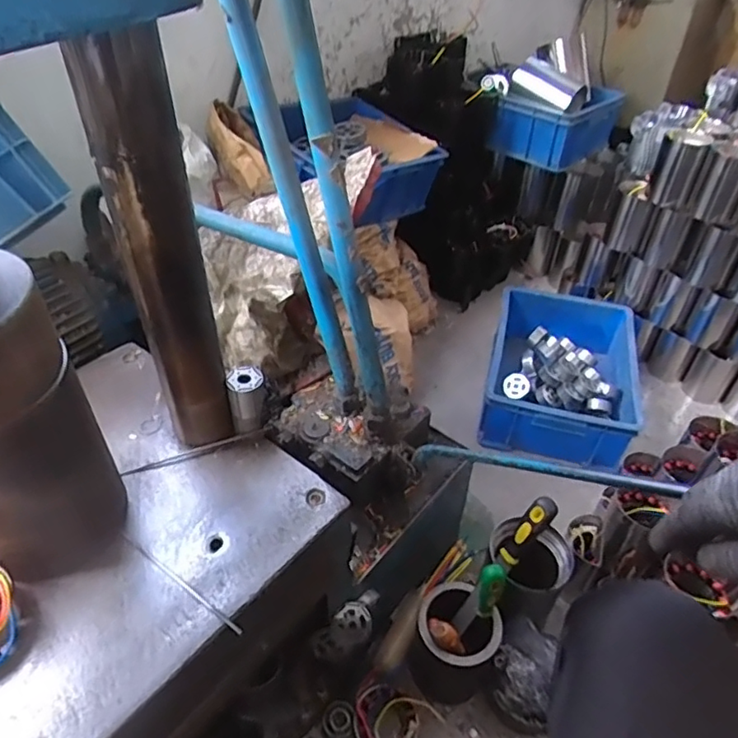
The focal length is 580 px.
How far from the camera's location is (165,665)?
1.503 feet

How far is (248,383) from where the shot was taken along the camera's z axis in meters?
0.59

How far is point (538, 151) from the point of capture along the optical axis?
1.53m

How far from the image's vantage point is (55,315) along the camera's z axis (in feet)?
2.62

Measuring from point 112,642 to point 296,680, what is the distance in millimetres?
343

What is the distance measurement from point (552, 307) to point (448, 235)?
347 millimetres

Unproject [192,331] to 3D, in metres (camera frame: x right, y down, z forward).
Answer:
(-0.163, -0.035, 0.533)

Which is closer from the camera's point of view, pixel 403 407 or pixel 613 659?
pixel 613 659

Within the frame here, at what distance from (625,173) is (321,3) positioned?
989 millimetres

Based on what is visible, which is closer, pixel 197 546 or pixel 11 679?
pixel 11 679

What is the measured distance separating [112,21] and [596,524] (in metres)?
0.92

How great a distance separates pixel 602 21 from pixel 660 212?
1.40 metres

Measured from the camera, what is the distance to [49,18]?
11.48 inches

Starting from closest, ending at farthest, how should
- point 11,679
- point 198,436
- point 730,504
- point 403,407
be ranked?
point 730,504
point 11,679
point 198,436
point 403,407

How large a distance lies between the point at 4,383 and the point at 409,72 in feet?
4.14

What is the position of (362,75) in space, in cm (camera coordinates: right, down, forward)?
(-1.6, -75.4, 148.5)

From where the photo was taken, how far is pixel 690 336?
4.408 feet

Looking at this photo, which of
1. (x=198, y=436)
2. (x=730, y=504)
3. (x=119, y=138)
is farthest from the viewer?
(x=198, y=436)

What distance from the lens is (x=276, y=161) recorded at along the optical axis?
23.07 inches

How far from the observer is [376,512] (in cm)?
78.0

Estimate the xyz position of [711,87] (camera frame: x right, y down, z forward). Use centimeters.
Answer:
(87.4, -71.8, 147.8)

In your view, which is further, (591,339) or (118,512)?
(591,339)

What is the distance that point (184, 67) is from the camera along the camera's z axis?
1.08m
